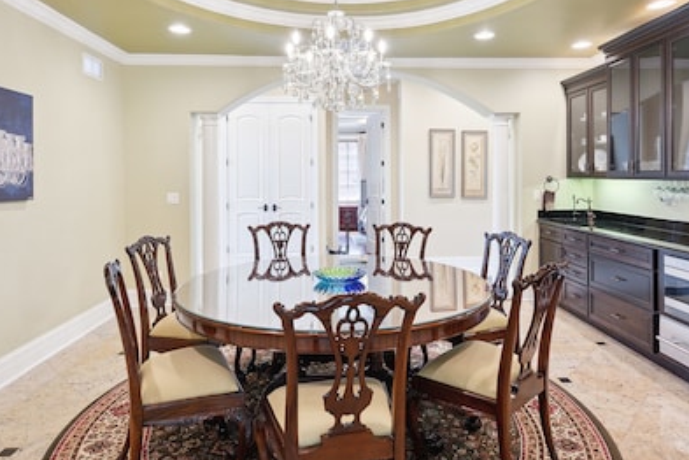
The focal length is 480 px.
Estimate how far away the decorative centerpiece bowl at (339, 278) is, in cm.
276.2
